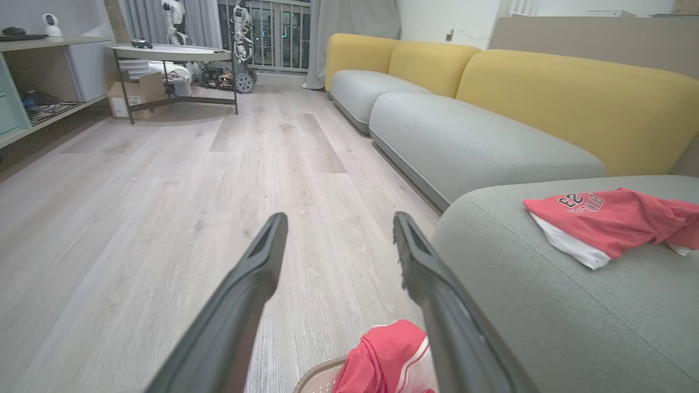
Input: Can you tell me which is farther away, the point at column 383, row 210 or the point at column 342, row 126? Answer in a sentence.
Output: It would be the point at column 342, row 126.
Input: I want the one farther from the camera, the point at column 184, row 84 or the point at column 96, row 208. Answer in a sentence.
Output: The point at column 184, row 84 is the more distant one.
Input: Tell me the distance from the viewpoint to the point at column 576, row 270. A rough figure will do. Tell me briefly.
Output: Maybe 0.41 m.
Input: Which is closest to the camera between the point at column 337, row 195 and the point at column 326, row 286? Answer in a sentence.
Output: It looks like the point at column 326, row 286 is nearer.
